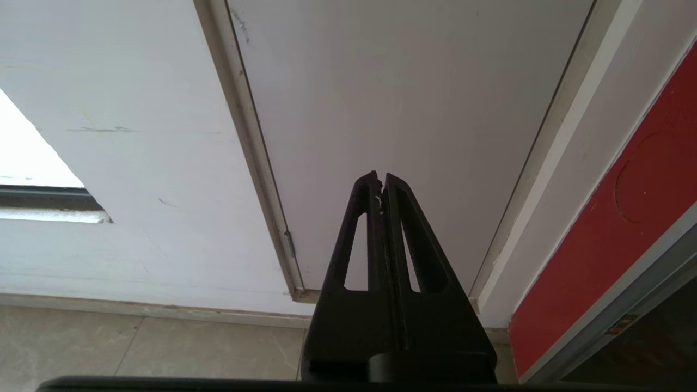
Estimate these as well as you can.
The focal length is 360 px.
- Depth to the surface at x=171, y=276, please. Roughly is fine. Spell it out.
- one thousand seventy millimetres
- please estimate depth for the surface at x=191, y=331
Roughly is fine. Spell it out.
- one thousand two hundred forty-nine millimetres
- Compute the depth difference, the surface at x=45, y=266 minus the surface at x=569, y=121. Roughly is fine. Spell it out.
- five hundred forty-two millimetres
- Please give distance of the surface at x=45, y=266 from the surface at x=121, y=191. Roughly is fine. Spell it out.
- five hundred ninety-nine millimetres
- What depth would a depth sensor at the camera report for the surface at x=121, y=191? Roughly is fine. Spell it out.
- seven hundred ninety-nine millimetres
- Could you estimate how far the surface at x=89, y=367 is from the camera? Roughly is fine. Spell it out.
- one thousand one hundred sixty-nine millimetres
- I want to know how far the surface at x=78, y=185 is from the camera. Roughly is fine. Spell it out.
- nine hundred twenty-seven millimetres
